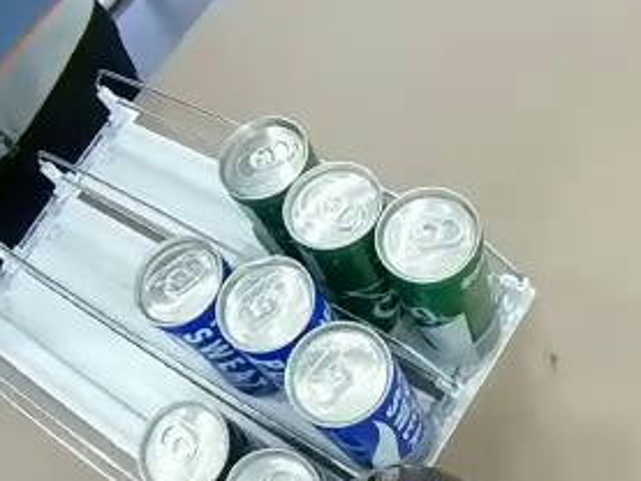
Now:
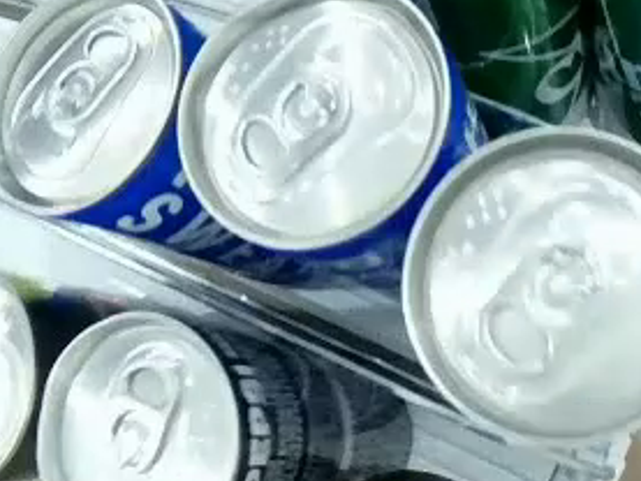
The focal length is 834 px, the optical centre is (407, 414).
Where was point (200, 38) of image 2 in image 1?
[229, 268]
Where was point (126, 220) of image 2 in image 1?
[188, 336]
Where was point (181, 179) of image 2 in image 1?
[214, 323]
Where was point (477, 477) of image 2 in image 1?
out of view
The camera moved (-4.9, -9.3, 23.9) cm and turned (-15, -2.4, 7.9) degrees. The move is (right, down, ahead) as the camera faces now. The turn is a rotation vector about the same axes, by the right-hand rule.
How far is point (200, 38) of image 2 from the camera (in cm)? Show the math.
Match in image 1: (229, 268)
Lens distortion: too large to triangulate
Estimated depth ~ 15.4 cm
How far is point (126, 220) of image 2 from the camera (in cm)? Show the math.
Match in image 1: (188, 336)
Lens distortion: too large to triangulate
Estimated depth ~ 16.4 cm
